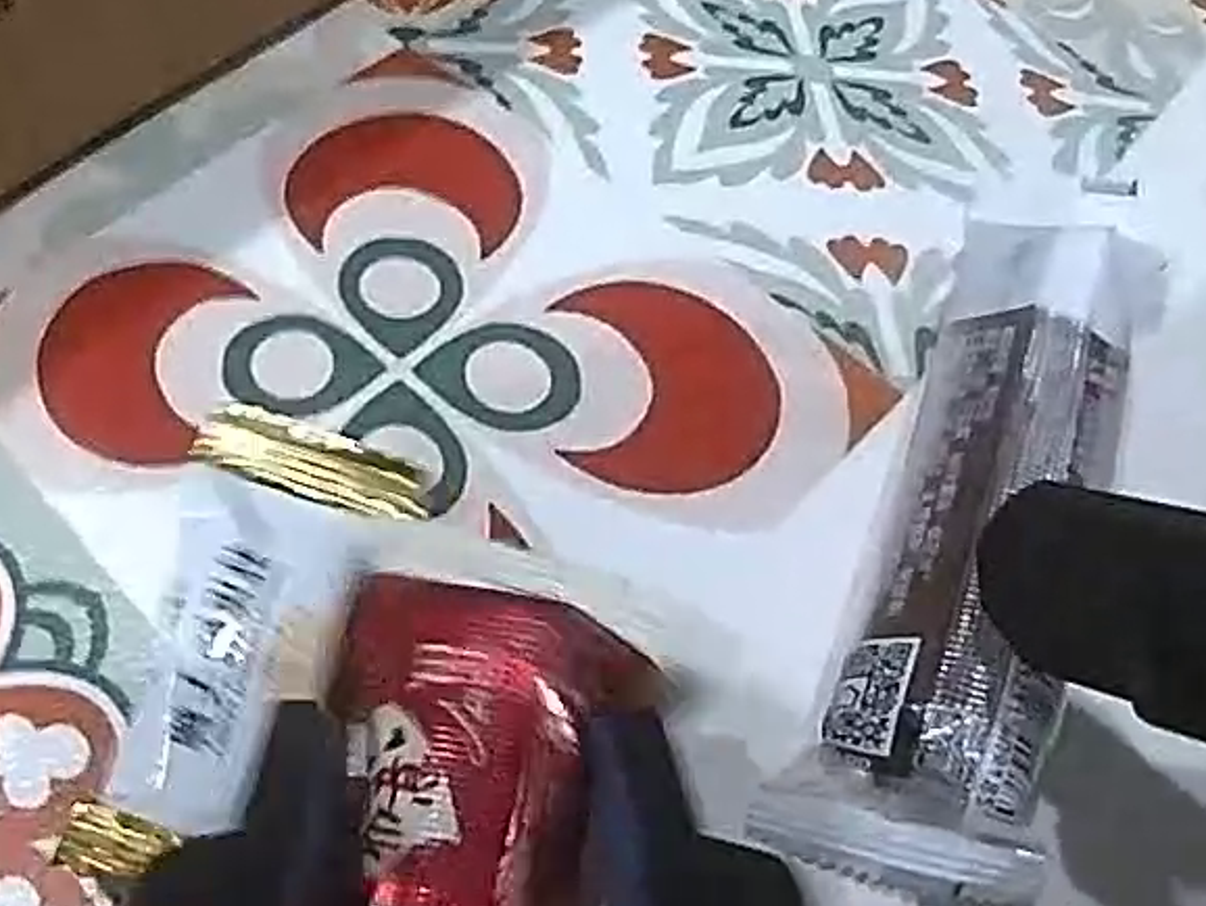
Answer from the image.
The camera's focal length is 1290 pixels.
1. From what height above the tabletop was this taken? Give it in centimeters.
About 13.6 cm.
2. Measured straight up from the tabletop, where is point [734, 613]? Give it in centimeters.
About 0.0 cm.
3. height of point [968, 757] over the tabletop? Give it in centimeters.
About 1.7 cm.
